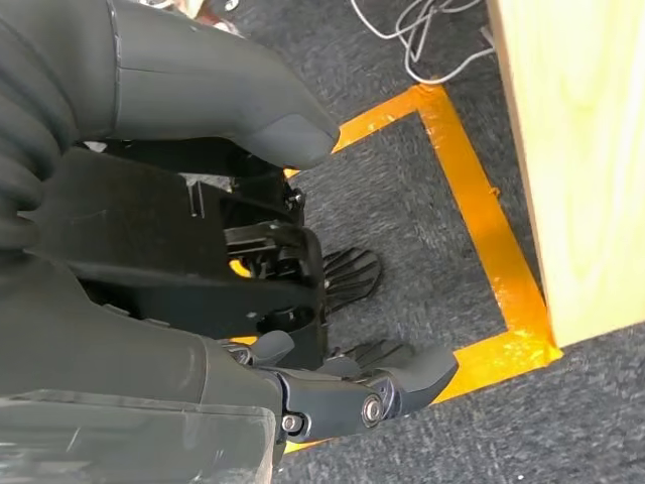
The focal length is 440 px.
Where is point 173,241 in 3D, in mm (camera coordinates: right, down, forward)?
(-90, 0, 269)

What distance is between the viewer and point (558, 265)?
1.124ft

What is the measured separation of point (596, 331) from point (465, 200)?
0.294 meters

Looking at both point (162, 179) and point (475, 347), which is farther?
point (475, 347)

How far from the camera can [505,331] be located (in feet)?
2.062

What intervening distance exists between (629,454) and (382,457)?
0.322 m

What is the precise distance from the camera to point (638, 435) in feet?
1.663

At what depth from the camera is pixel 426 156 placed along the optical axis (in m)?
0.819

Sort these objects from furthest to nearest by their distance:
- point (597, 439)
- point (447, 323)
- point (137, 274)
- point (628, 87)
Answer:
1. point (447, 323)
2. point (597, 439)
3. point (137, 274)
4. point (628, 87)

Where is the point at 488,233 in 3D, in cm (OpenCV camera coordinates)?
(27.2, -1.4, 70.1)

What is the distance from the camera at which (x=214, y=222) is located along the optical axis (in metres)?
0.298

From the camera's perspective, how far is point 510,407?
1.922 feet

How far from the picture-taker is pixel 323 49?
1.100 m

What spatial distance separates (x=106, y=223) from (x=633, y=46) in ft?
0.876

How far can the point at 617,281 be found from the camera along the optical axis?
40.1 cm

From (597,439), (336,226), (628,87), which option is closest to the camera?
(628,87)

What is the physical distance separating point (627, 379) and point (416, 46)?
75.4cm

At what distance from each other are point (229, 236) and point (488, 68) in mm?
736

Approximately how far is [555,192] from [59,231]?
0.902ft

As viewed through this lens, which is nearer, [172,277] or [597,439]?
[172,277]

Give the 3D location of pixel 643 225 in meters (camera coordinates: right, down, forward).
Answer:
(0.236, -0.012, 0.308)

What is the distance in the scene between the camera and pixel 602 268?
0.364m

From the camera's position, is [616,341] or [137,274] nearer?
[137,274]
